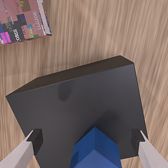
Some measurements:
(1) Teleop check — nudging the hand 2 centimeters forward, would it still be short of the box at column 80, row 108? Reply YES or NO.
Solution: YES
